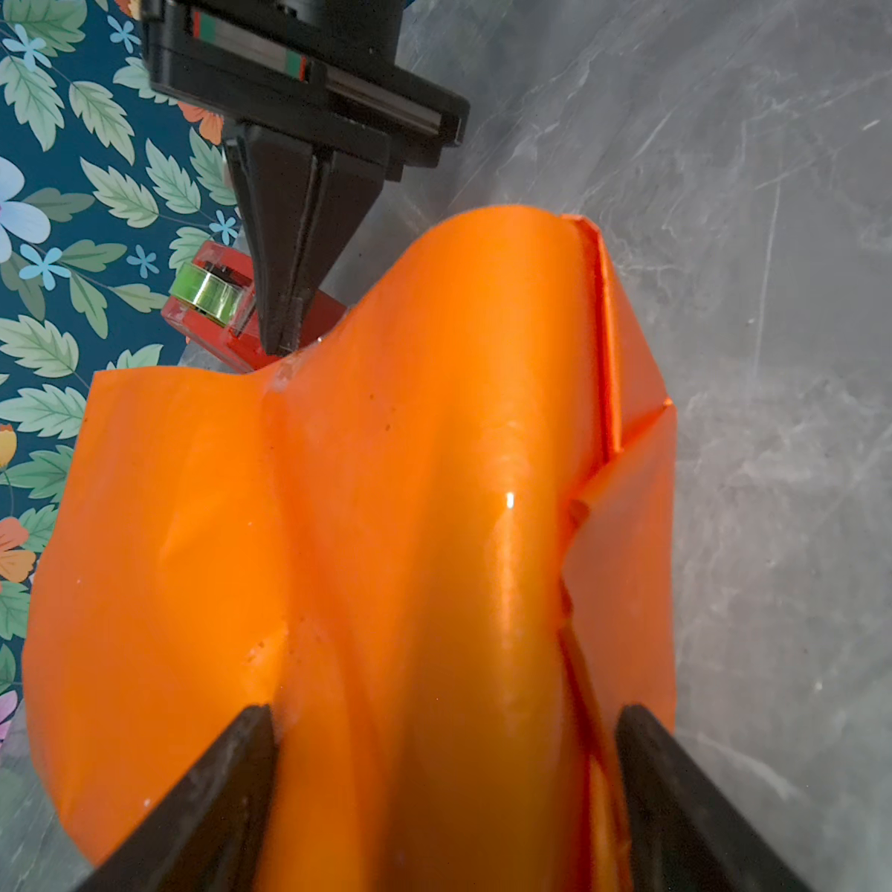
how far is the paper ridge at (381, 502) off the gripper line vertically in the hand cam
A: up 41 mm
B: down 41 mm
A
I need to line up with the paper ridge at (381, 502). How far sideways?
Left 11 mm.
Along the direction of approach, how far does the paper ridge at (381, 502) lie ahead of the tips?
14 mm.
